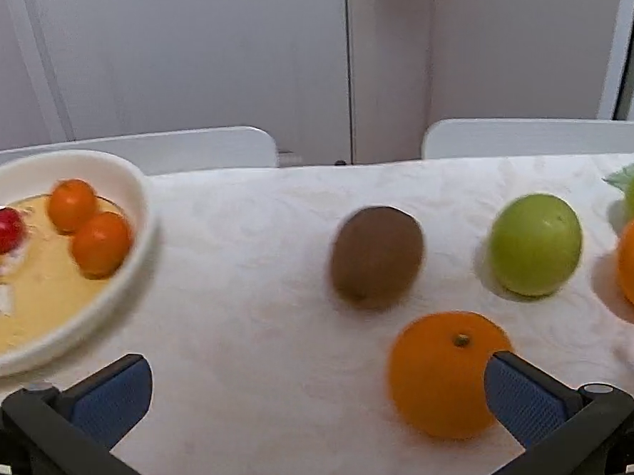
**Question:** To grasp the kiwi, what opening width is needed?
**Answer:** 4.7 centimetres

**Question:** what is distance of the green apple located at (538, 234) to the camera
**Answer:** 25.6 centimetres

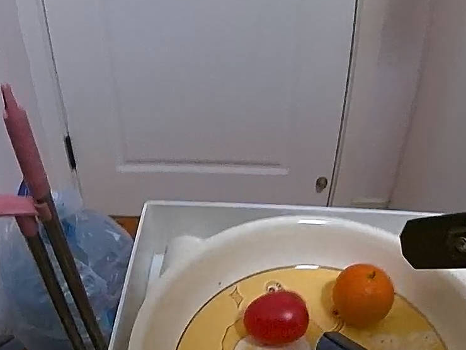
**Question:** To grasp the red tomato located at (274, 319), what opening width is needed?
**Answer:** 3.4 centimetres

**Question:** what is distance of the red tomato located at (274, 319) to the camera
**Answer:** 23.8 centimetres

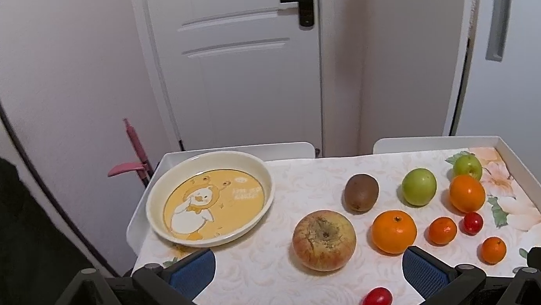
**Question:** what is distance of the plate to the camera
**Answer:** 43.3 centimetres

